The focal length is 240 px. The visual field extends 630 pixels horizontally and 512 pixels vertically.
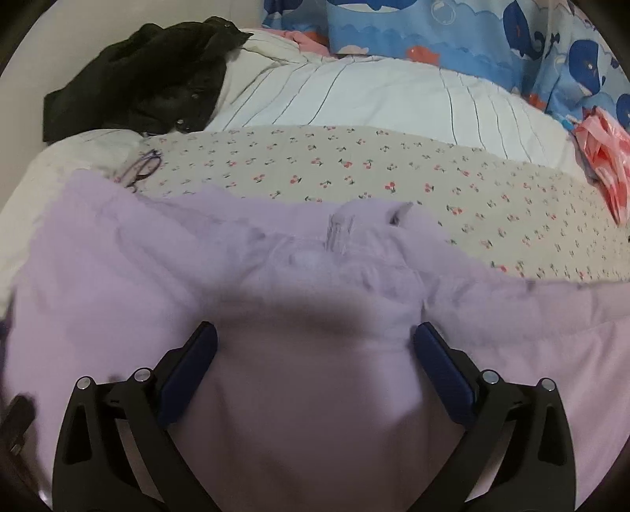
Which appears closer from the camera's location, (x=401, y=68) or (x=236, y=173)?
(x=236, y=173)

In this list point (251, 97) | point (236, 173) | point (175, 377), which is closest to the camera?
point (175, 377)

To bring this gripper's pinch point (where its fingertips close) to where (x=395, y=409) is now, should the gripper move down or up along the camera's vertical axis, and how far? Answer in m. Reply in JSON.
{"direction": "down", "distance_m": 0.027}

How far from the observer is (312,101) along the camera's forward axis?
371 mm

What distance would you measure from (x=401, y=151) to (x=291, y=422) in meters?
0.322

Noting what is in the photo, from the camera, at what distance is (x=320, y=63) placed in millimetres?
457

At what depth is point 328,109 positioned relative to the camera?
359mm

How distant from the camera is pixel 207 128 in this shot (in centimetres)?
37.7

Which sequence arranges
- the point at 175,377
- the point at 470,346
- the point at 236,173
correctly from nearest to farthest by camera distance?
the point at 175,377
the point at 470,346
the point at 236,173

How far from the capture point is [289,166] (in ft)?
0.939

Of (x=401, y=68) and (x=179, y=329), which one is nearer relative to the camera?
(x=179, y=329)

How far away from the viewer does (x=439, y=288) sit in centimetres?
11.2

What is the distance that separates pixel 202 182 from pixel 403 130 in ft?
0.985

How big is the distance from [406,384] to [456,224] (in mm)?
185

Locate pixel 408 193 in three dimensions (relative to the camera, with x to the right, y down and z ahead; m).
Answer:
(0.103, -0.069, 0.247)

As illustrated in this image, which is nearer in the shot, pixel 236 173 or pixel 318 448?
pixel 318 448

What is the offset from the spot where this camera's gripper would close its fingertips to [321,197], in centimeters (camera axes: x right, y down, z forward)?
(0.6, -9.9, 12.2)

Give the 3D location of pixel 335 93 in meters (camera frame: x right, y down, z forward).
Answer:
(0.040, -0.303, 0.377)

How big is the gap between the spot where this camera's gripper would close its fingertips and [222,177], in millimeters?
241

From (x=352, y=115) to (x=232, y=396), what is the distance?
1.313 ft

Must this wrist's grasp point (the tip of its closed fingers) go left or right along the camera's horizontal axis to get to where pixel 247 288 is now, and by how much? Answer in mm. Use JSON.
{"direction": "left", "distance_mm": 32}

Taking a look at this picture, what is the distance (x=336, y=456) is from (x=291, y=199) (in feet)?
0.760

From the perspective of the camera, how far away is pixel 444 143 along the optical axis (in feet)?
0.996

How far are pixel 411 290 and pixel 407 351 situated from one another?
0.030 m

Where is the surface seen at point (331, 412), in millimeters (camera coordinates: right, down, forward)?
(7, 62, 82)

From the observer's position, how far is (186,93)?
13.65 inches

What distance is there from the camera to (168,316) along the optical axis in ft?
0.340
